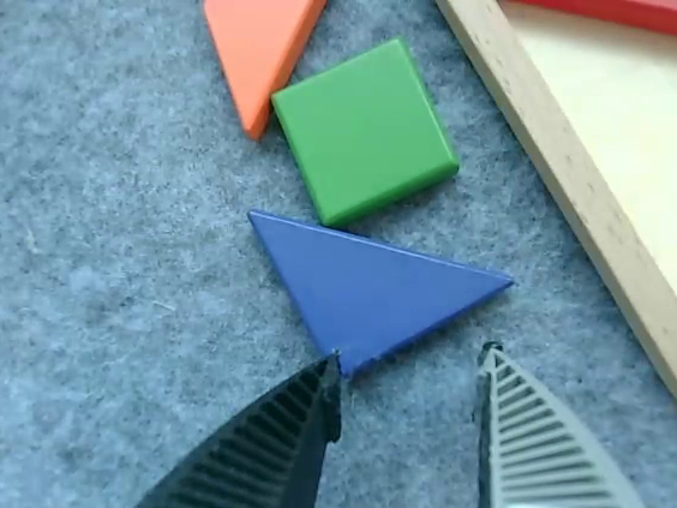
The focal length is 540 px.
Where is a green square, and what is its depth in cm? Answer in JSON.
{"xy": [365, 131], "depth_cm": 12.7}
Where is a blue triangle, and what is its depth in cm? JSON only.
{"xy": [371, 294], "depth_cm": 12.4}
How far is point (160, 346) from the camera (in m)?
0.14
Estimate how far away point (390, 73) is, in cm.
12.8
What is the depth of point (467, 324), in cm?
13.0
